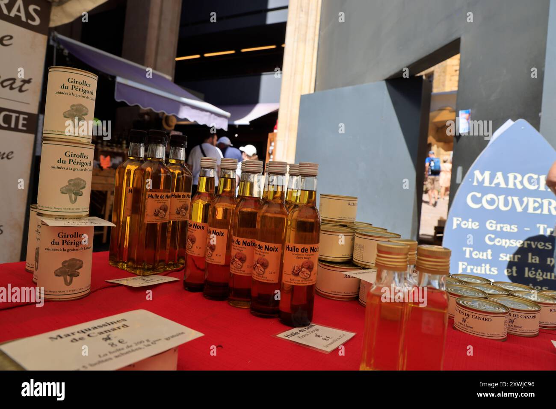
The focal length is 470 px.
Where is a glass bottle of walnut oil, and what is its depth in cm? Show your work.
Location: (300, 253)
Edge pixels: (294, 326), (309, 163)
Span in the image = √((309 - 294)² + (326 - 163)²) = 164 px
Actual span ≈ 21.5 cm
Distance = focal length · actual span / span in the image = 470 · 21.5 / 164 = 61.6 cm
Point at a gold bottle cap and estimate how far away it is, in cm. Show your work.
Location: (392, 255)
Edge pixels: (376, 251), (407, 260)
Span in the image = √((407 - 376)² + (260 - 251)²) = 32 px
Actual span ≈ 3.1 cm
Distance = focal length · actual span / span in the image = 470 · 3.1 / 32 = 45.5 cm
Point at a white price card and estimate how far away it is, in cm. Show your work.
Location: (317, 336)
Edge pixels: (276, 335), (352, 337)
Span in the image = √((352 - 276)² + (337 - 335)²) = 76 px
Actual span ≈ 9.6 cm
Distance = focal length · actual span / span in the image = 470 · 9.6 / 76 = 59.4 cm
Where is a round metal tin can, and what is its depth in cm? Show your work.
Location: (65, 178)
Edge pixels: (61, 216), (68, 141)
Span in the image = √((68 - 61)² + (216 - 141)²) = 75 px
Actual span ≈ 10.4 cm
Distance = focal length · actual span / span in the image = 470 · 10.4 / 75 = 65.2 cm
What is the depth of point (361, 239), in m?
0.75
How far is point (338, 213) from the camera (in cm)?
84.0
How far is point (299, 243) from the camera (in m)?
0.60
